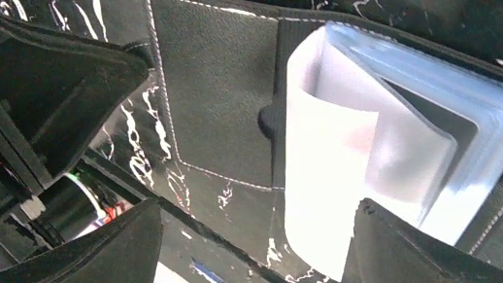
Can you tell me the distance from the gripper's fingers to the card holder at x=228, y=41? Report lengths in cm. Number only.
6.8
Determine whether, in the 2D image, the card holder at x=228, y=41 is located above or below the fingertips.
above
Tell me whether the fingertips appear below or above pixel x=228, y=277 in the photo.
above
